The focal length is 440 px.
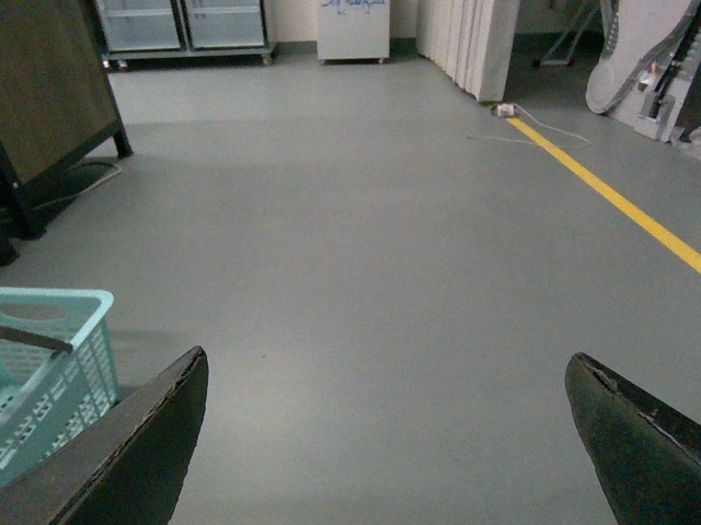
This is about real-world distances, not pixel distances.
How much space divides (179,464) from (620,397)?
8.6 cm

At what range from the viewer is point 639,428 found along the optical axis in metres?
0.077

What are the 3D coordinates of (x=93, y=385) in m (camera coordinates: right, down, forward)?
(-0.377, 0.173, 0.633)

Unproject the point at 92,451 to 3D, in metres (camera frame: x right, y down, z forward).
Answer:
(-0.040, 0.029, 0.067)

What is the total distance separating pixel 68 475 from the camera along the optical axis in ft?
0.205

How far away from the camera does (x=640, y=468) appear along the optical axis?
0.253 feet

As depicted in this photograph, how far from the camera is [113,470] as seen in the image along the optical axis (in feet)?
0.215

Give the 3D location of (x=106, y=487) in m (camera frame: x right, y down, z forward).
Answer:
(-0.036, 0.033, 0.064)

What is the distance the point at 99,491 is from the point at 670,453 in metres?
0.089

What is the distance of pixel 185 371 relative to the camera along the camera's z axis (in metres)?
0.087

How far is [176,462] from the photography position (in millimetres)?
84

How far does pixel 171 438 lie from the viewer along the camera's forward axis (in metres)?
0.081

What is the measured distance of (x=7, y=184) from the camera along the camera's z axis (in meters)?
1.087

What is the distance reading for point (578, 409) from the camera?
9.5cm

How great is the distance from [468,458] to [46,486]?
0.660 m
